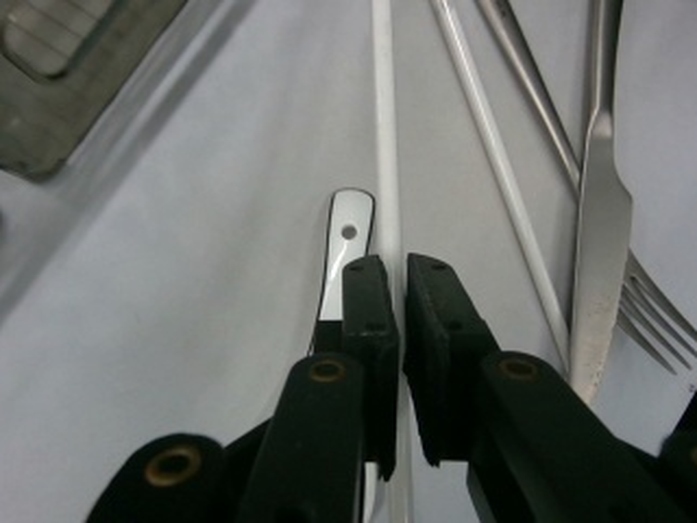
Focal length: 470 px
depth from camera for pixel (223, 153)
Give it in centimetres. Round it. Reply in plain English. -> Close to 19 centimeters.
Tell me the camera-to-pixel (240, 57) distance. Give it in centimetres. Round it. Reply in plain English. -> It's about 20 centimeters away.
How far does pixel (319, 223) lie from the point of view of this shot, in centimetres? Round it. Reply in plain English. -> Pixel (319, 223) sits about 19 centimeters away.
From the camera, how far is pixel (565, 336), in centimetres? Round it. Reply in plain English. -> I'd estimate 19 centimeters.
